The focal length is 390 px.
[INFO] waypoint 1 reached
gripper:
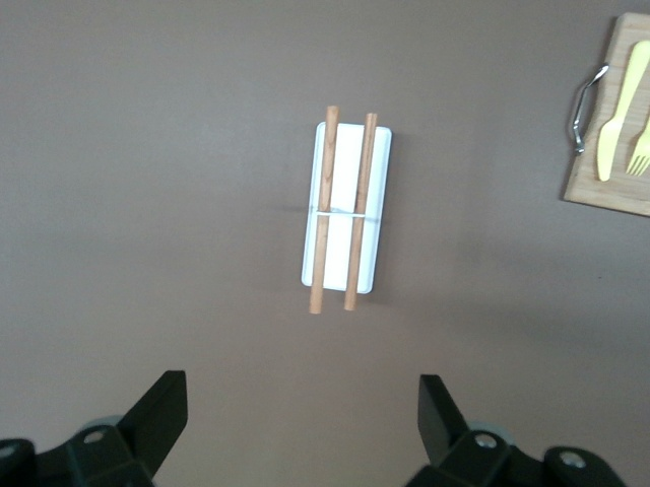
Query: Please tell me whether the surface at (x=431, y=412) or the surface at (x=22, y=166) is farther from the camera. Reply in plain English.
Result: Farther: the surface at (x=22, y=166)
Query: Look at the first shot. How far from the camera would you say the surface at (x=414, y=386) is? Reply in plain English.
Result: Approximately 0.605 m.
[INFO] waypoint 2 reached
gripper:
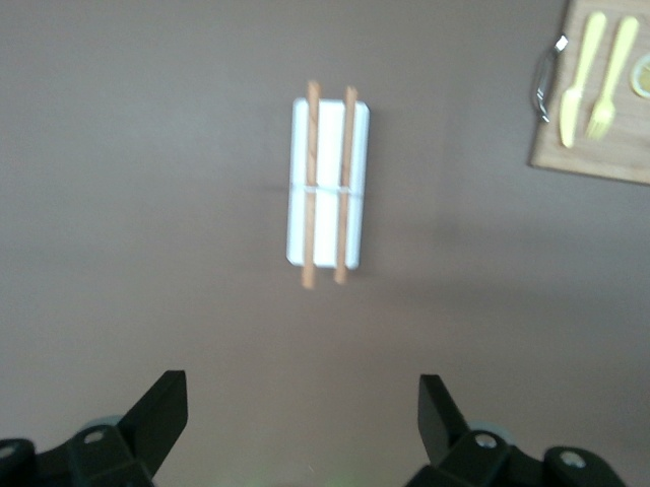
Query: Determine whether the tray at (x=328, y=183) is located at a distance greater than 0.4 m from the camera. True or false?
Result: True.
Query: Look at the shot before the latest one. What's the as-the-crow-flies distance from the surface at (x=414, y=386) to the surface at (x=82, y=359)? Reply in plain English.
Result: Estimated: 0.557 m.
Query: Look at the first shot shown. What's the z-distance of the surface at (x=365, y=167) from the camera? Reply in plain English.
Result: The depth is 0.465 m.
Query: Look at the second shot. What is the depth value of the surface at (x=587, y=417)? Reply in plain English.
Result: Roughly 0.646 m from the viewpoint.
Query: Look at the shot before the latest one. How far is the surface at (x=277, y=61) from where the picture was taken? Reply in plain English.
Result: Its depth is about 0.563 m.
